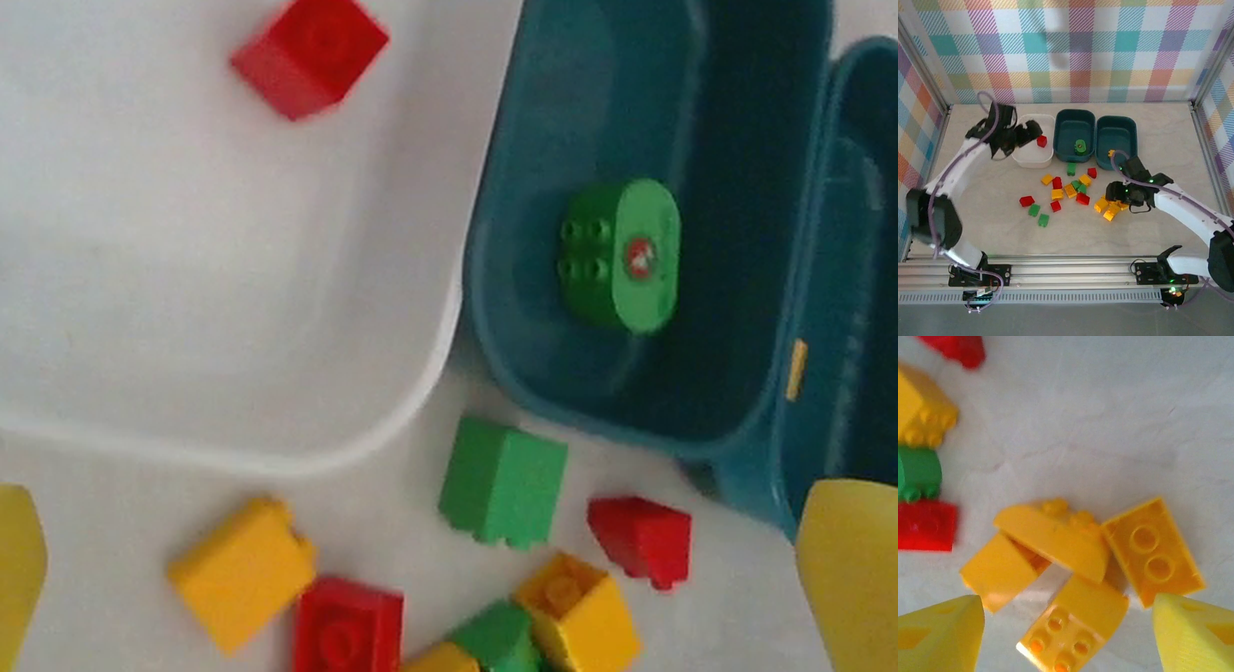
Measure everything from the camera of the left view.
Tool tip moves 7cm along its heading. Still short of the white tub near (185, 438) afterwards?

yes

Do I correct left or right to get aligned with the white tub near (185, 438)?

The white tub near (185, 438)? left.

